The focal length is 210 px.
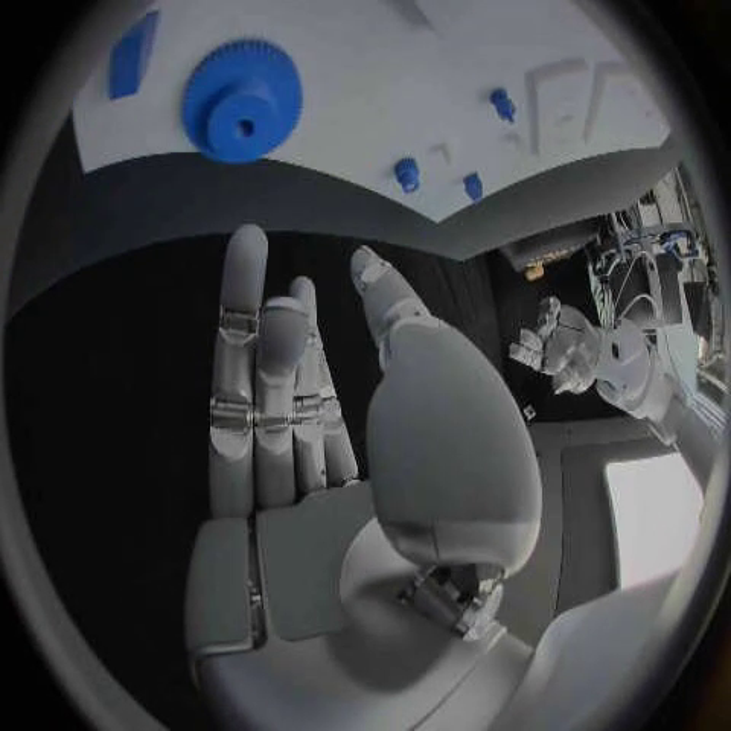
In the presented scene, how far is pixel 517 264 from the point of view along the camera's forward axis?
43.11 inches

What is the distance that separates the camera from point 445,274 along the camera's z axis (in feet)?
4.190

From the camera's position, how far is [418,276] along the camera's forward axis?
40.80 inches

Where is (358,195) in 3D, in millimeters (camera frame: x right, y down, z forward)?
(-1, -147, 193)

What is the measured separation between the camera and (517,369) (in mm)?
2132

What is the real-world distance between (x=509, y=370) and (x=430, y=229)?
8.559 ft

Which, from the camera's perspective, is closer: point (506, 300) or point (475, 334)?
point (475, 334)

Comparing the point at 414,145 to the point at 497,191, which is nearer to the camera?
the point at 414,145

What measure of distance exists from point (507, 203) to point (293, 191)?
339mm

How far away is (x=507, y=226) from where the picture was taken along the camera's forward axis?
358 mm

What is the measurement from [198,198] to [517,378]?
2960mm

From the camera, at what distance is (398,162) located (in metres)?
0.144

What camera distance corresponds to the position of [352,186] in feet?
0.578

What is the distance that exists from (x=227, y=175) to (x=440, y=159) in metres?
0.182

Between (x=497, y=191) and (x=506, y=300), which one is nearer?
(x=497, y=191)

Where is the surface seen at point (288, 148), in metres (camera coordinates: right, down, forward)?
(-0.048, -0.116, 0.103)

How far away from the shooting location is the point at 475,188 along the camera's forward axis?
0.170 m
